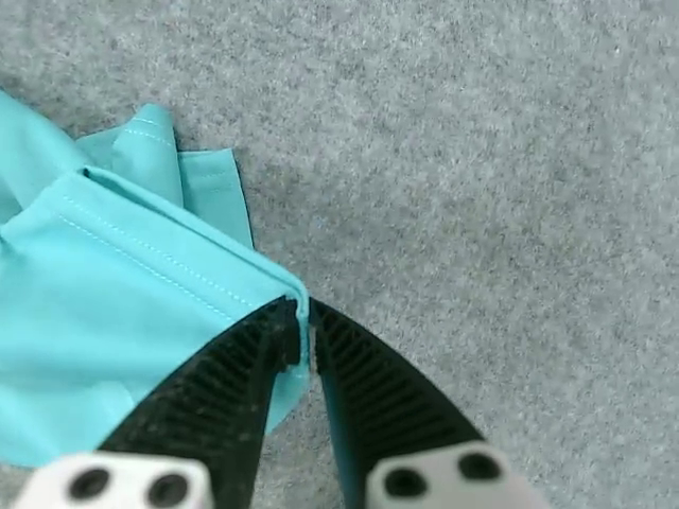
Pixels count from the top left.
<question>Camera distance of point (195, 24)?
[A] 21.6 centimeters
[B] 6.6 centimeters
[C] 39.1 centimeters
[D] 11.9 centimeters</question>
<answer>A</answer>
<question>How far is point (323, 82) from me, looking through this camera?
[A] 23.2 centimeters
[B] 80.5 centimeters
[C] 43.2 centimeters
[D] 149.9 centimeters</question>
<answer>A</answer>
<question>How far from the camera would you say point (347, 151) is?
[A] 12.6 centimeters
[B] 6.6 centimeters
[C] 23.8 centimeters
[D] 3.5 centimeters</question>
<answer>C</answer>
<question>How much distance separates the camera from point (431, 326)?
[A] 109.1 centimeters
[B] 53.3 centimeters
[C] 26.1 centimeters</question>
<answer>C</answer>
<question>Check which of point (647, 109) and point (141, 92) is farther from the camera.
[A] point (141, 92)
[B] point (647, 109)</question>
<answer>B</answer>
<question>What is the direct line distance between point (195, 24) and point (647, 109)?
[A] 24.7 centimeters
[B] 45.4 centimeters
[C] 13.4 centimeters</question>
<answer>A</answer>
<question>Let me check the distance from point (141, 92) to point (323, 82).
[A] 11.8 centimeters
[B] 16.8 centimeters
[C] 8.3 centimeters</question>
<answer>C</answer>
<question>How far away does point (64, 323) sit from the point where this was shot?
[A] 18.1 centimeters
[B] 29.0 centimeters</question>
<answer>A</answer>
